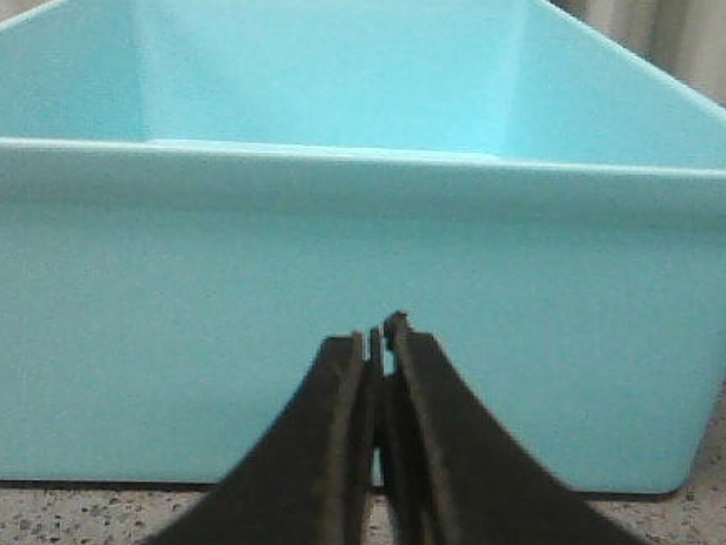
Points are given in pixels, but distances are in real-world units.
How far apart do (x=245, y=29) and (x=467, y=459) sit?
0.422 m

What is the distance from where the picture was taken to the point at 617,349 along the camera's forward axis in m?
0.208

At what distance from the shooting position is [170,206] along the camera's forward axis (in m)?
0.186

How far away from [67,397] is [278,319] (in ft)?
0.197

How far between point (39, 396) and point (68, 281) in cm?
3.7

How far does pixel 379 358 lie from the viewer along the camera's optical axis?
14.9cm

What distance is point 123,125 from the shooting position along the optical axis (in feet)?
1.467

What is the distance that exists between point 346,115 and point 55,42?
0.188 metres

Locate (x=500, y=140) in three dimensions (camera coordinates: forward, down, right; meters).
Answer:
(0.489, -0.080, 0.084)

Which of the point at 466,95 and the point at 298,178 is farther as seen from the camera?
the point at 466,95

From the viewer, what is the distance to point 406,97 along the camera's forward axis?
48.4cm

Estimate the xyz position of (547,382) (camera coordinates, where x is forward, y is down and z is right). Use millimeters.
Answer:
(213, 28, 48)

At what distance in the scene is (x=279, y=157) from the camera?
18.0 cm

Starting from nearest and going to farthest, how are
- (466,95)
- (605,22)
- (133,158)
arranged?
(133,158), (466,95), (605,22)

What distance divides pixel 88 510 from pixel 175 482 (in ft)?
0.076

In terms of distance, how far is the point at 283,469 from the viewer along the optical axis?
0.082 meters

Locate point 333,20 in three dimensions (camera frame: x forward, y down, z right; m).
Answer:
(0.465, -0.147, -0.018)

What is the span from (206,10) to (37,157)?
0.309 meters

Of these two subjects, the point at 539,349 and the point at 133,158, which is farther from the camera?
the point at 539,349

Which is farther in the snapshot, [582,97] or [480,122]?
[480,122]

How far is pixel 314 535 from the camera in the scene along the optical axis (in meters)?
0.069

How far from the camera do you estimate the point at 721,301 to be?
0.658 ft

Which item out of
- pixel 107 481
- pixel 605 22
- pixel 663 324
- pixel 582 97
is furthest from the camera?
pixel 605 22
